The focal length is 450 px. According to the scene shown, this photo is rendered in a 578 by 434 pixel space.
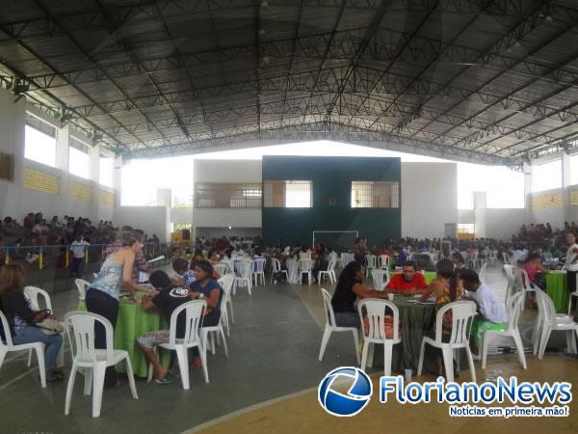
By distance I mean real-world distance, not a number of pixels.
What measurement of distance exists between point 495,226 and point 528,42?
52.8ft

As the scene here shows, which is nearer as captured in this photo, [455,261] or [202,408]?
[202,408]

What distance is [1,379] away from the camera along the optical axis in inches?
148

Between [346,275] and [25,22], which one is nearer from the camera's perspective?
[346,275]

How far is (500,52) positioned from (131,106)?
1195 cm

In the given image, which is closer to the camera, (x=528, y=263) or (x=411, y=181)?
(x=528, y=263)

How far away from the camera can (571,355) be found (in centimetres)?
446

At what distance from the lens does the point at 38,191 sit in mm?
14609

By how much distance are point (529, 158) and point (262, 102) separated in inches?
619

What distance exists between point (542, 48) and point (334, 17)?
559 cm

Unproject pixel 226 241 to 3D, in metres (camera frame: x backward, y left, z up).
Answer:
(-12.57, 1.74, -0.69)

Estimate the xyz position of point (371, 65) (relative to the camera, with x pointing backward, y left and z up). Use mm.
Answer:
(-15992, -2940, 5417)

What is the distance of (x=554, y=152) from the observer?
23.0m

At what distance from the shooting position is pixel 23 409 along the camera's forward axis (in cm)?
316

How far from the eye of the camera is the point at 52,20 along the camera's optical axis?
954 centimetres

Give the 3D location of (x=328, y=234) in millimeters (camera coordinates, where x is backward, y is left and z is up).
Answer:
(-17469, -1521, -695)

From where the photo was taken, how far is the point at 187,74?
14.1 m

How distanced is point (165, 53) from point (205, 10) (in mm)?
2796

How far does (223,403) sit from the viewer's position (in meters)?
3.26

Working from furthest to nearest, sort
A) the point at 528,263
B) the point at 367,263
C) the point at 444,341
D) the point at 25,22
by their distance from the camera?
the point at 367,263, the point at 25,22, the point at 528,263, the point at 444,341

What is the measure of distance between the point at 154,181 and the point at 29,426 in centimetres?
2451

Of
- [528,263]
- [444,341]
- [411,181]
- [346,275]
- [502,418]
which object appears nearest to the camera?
[502,418]

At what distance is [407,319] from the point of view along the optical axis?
12.7ft
